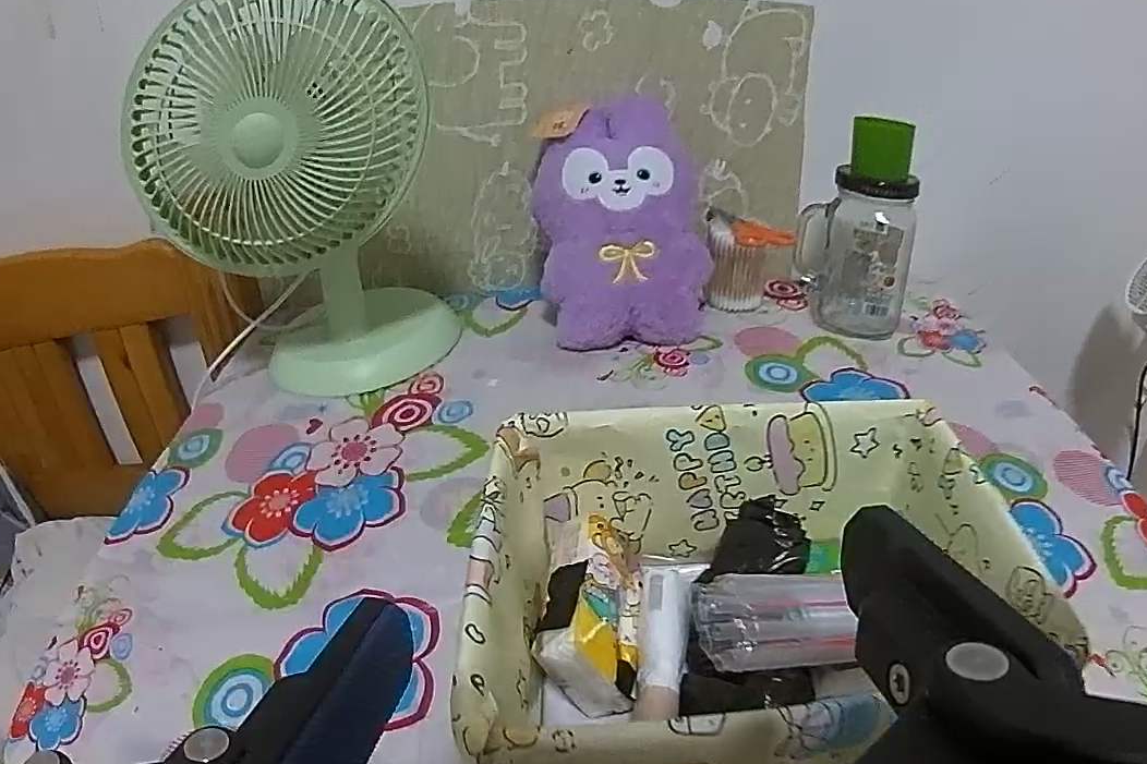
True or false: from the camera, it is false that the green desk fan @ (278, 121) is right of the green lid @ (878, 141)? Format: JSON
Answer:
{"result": "true"}
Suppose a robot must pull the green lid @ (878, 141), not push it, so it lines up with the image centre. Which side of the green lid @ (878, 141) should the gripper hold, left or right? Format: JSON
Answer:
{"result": "left"}
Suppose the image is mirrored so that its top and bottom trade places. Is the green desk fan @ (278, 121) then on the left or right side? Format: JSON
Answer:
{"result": "left"}
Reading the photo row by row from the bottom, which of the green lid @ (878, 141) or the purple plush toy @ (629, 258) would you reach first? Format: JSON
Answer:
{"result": "the purple plush toy"}
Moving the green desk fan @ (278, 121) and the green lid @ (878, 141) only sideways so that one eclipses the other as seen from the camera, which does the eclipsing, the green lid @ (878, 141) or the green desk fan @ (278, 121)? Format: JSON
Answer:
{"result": "the green desk fan"}
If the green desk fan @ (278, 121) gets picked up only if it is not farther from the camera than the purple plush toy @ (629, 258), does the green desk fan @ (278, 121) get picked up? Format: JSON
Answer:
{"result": "yes"}
